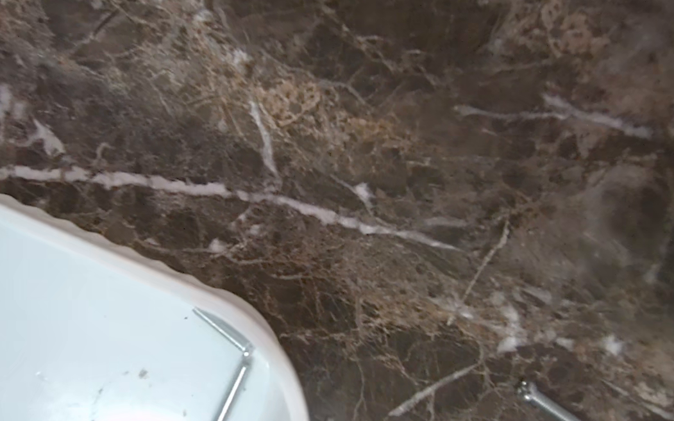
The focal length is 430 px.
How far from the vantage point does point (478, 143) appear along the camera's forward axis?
0.680ft

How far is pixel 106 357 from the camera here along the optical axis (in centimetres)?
18.9

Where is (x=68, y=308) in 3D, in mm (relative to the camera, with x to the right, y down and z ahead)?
(-129, 44, 188)

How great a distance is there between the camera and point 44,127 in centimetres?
19.2

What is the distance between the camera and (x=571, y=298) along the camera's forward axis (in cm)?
20.8

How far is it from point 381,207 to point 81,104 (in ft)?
0.493

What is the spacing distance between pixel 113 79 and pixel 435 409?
0.208m

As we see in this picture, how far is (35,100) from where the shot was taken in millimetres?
192

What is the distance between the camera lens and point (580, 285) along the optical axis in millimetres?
208

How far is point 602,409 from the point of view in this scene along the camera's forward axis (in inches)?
8.18

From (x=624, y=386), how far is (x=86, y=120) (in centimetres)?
27.0

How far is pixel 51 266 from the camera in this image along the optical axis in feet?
0.618

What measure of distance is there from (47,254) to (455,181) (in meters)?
0.194

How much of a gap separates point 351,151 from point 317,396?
0.107 m

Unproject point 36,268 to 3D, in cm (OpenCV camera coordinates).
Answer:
(-14.6, 2.6, 18.8)

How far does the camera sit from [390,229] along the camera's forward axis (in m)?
0.203

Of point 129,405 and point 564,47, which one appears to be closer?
point 129,405

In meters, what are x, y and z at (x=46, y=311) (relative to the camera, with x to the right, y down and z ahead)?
(-0.141, 0.045, 0.187)
